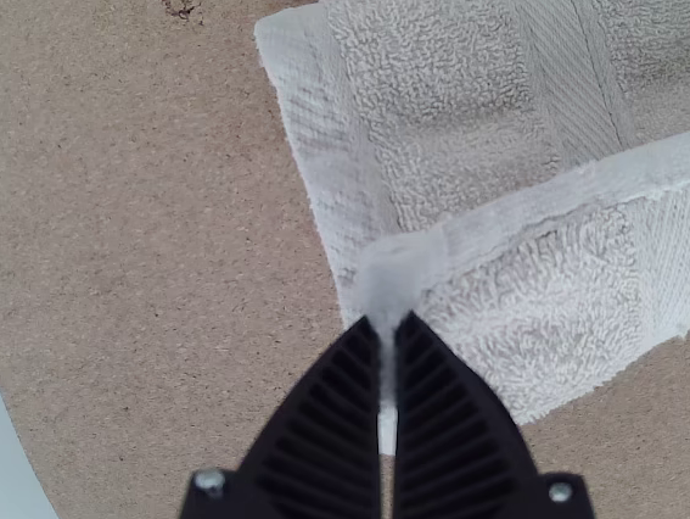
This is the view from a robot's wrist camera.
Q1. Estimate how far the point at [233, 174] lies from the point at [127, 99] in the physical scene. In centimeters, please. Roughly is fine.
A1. 5 cm.

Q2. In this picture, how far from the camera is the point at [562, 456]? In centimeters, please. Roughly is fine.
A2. 22 cm.

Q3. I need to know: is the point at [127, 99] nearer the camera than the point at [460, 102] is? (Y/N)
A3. N.

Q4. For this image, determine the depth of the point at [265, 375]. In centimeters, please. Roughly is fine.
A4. 22 cm.

